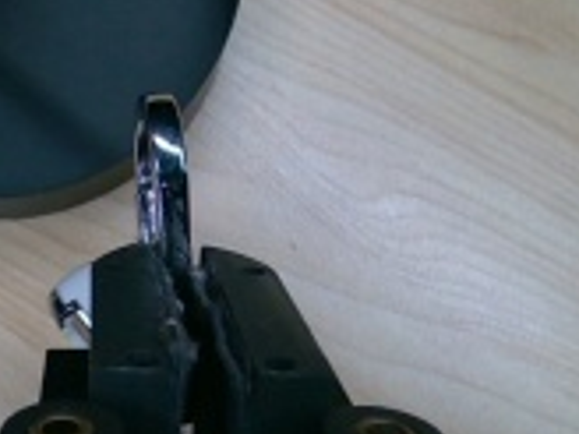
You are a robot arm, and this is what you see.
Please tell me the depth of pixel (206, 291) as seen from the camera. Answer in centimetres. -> It's about 10.7 cm away.
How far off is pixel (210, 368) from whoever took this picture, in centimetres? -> I'd say 9.1 cm.
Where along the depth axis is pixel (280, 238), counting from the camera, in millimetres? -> It's about 253 mm away.
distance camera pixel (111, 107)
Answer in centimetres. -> Around 25.1 cm.
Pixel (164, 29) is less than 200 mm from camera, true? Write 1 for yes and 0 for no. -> 0
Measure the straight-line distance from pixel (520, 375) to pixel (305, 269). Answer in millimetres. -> It comes to 75 mm.
